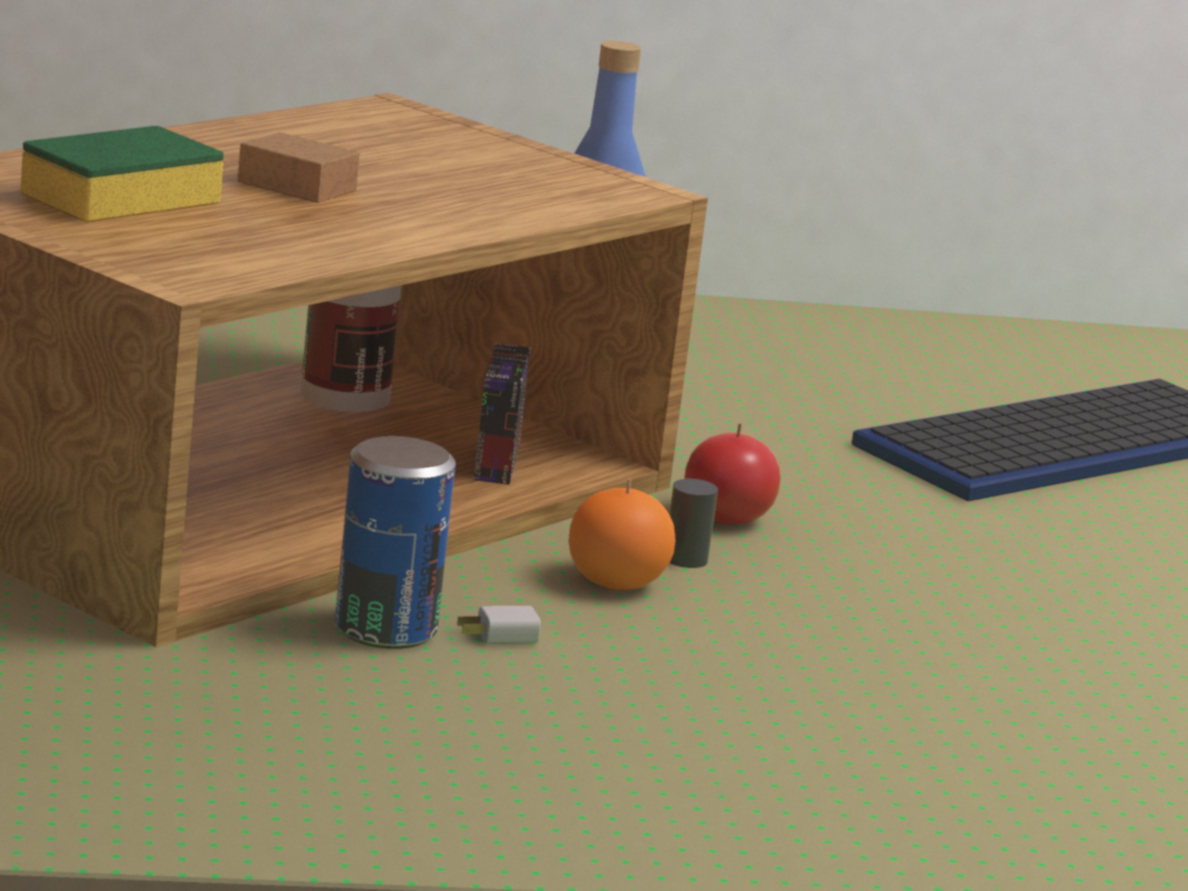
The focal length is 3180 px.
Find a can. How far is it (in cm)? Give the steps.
Position in the image: (394, 542)
Endpoints: (384, 647), (404, 437)
Size in pixels = √((404 - 384)² + (647 - 437)²) = 211 px
Actual size ≈ 13.3 cm
Distance from the camera = focal length · actual size / size in pixels = 3180 · 13.3 / 211 = 200.4 cm
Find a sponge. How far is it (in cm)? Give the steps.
Position in the image: (121, 172)
Endpoints: (21, 185), (221, 162)
Size in pixels = √((221 - 21)² + (185 - 162)²) = 201 px
Actual size ≈ 13.1 cm
Distance from the camera = focal length · actual size / size in pixels = 3180 · 13.1 / 201 = 207.3 cm
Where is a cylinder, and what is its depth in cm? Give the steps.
Position in the image: (692, 522)
Endpoints: (684, 567), (696, 479)
Size in pixels = √((696 - 684)² + (567 - 479)²) = 89 px
Actual size ≈ 6.2 cm
Distance from the camera = focal length · actual size / size in pixels = 3180 · 6.2 / 89 = 221.5 cm
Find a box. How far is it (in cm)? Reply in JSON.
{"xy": [502, 414], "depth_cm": 224.9}
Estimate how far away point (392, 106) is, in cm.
242.0
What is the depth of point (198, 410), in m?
2.340
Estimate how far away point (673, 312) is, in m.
2.292
